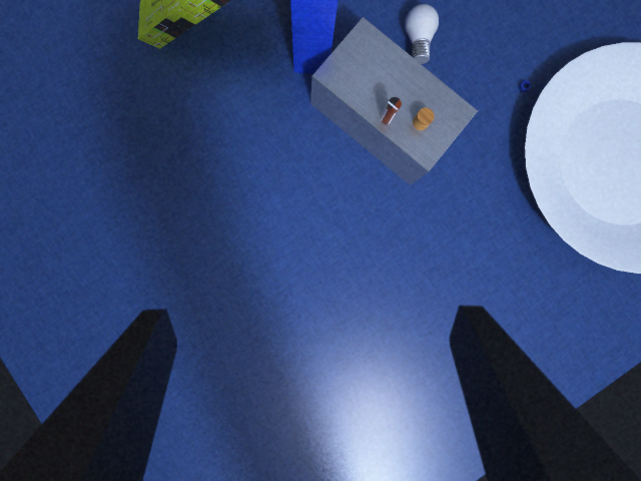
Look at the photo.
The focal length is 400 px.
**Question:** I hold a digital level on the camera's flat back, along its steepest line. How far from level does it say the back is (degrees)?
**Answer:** 4

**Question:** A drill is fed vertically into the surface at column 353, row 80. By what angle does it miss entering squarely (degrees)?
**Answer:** 0

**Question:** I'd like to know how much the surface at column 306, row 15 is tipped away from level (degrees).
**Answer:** 90

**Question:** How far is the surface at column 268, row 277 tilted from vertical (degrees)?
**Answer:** 90

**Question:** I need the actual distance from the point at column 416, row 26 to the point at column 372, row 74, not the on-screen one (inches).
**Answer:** 3

